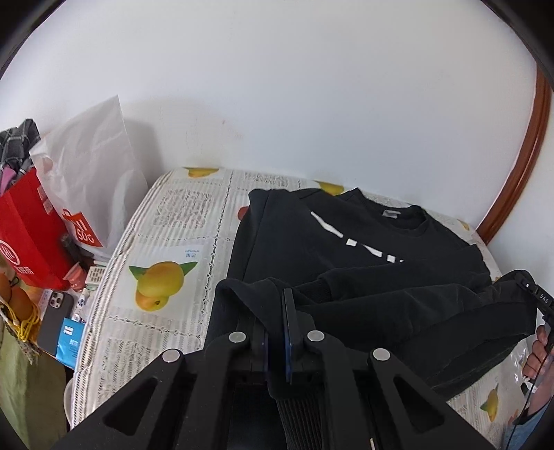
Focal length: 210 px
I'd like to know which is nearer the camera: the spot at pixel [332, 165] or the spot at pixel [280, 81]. spot at pixel [280, 81]
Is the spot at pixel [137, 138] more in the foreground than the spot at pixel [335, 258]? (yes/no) no
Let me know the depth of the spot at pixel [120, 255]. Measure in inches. 8.3
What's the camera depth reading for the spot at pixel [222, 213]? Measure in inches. 11.4
